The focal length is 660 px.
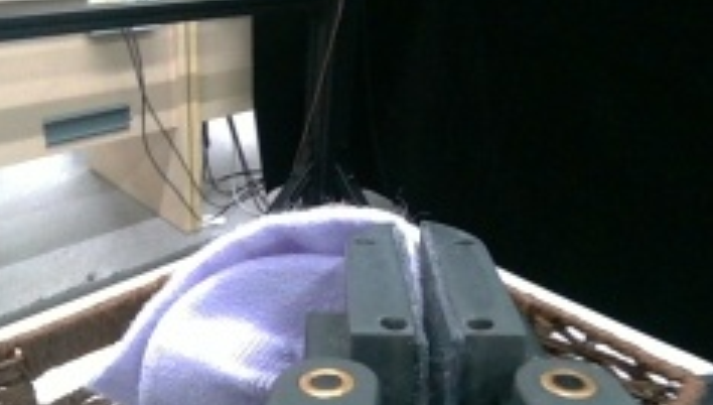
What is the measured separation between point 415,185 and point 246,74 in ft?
1.95

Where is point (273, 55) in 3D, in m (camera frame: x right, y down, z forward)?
(-0.212, -0.369, 1.683)

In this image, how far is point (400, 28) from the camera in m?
1.61

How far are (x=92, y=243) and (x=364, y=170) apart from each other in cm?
80.0

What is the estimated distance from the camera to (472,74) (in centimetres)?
149.2

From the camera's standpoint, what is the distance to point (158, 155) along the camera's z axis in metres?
1.83

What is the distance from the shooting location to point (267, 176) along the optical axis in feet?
6.13

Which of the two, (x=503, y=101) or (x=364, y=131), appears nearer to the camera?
(x=503, y=101)

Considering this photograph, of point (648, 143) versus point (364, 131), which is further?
point (364, 131)

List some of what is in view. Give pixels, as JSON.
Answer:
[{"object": "lavender cloth", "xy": [222, 333]}]

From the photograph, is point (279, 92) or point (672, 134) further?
point (279, 92)

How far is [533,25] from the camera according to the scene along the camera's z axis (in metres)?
1.35

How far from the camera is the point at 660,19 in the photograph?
1.17 meters

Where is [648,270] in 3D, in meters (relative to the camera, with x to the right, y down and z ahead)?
(0.577, 0.136, 1.303)

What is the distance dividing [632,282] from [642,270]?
0.04 meters

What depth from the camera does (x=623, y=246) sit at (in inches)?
52.32

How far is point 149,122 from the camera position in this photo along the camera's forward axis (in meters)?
1.73

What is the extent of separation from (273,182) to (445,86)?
0.59 metres
